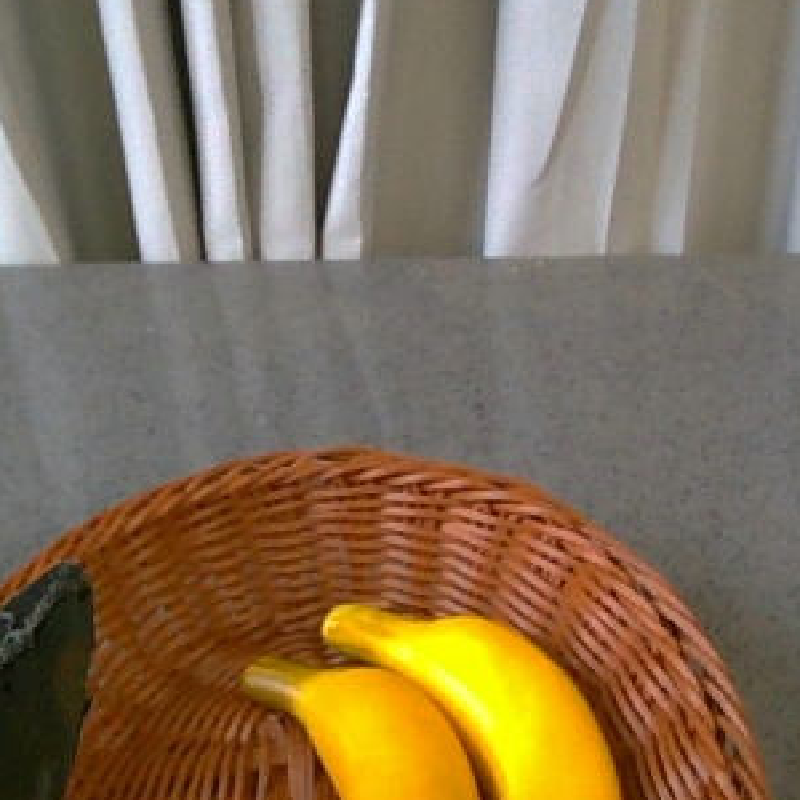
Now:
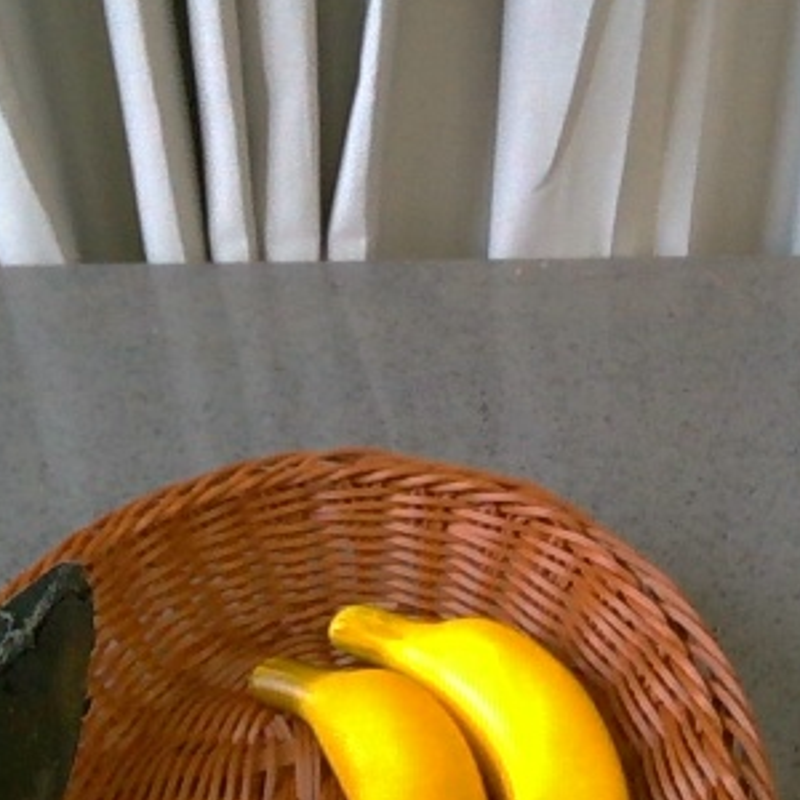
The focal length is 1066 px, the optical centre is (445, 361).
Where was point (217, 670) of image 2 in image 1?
[210, 669]
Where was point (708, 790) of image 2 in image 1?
[700, 788]
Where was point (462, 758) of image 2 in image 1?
[454, 756]
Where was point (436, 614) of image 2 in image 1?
[429, 613]
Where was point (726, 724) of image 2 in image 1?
[718, 721]
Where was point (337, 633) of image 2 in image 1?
[330, 632]
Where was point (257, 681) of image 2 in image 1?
[250, 680]
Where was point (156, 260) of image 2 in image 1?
[150, 259]
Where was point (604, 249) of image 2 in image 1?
[599, 247]
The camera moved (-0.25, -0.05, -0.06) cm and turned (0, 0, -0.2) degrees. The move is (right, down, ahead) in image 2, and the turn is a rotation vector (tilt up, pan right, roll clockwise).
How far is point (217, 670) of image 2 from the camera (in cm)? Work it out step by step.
In image 1: (210, 669)
Lens distortion: small
Without the rotation = (210, 669) rotated by (0, 0, 0.2) degrees = (209, 668)
Shift in x = 209 - 217 = -8 px, too small to triangulate
Estimated depth ≈ 37.5 cm
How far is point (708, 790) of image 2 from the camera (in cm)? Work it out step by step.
In image 1: (700, 788)
Lens distortion: small
Without the rotation = (700, 788) rotated by (0, 0, 0.2) degrees = (699, 789)
Shift in x = 699 - 708 = -9 px, too small to triangulate
Estimated depth ≈ 28.4 cm
